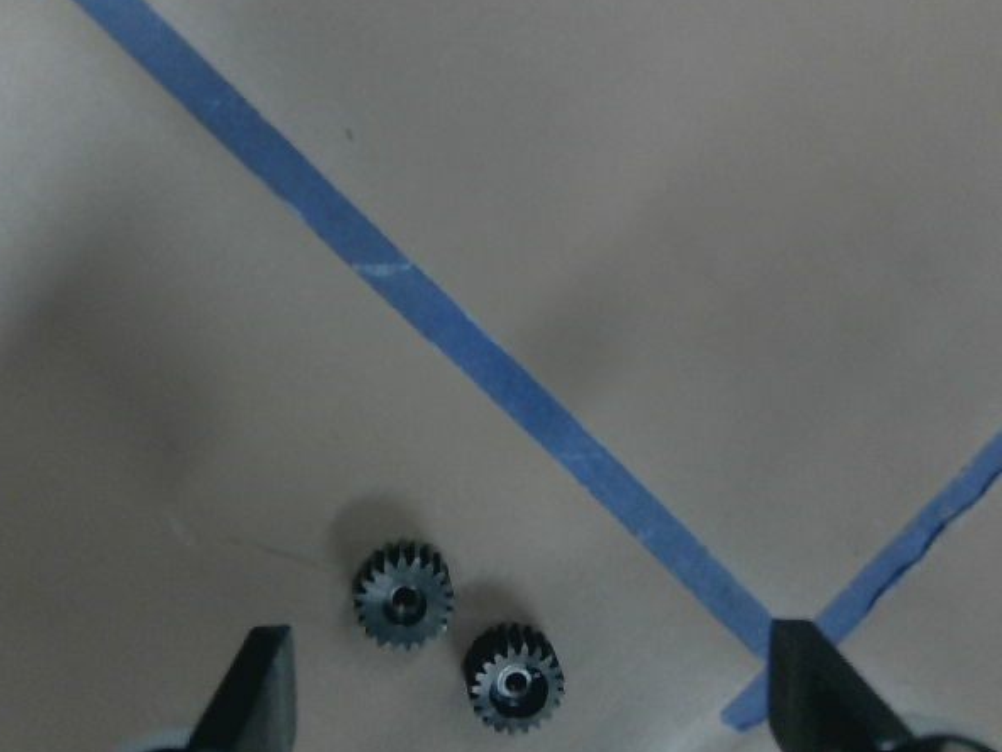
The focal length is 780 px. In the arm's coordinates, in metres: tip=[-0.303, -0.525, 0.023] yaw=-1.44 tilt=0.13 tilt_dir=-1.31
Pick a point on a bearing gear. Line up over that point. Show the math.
Bearing gear: pixel (515, 676)
Going straight down, the gripper lands at: (506, 596)
Gap right in the picture ≈ 0.001 m
Gap up in the picture ≈ -0.017 m
Picture right, in the arm's axes = (cos(yaw), sin(yaw)) = (cos(-1.44), sin(-1.44)) = (0.130, -0.991)
Picture up, in the arm's axes = (-sin(yaw), cos(yaw)) = (0.991, 0.130)
Move = gap right * picture right + gap up * picture up = 0.001 * (0.130, -0.991) + (-0.017) * (0.991, 0.130) = (-0.017, -0.003) m
Target = tip + move = (-0.303, -0.525) + (-0.017, -0.003) = (-0.320, -0.528) m
Length of the move = sqrt((-0.017)^2 + (-0.003)^2) = 0.017 m
Lined up before the move (within 0.02 m)? 0.017 < 0.02, so yes
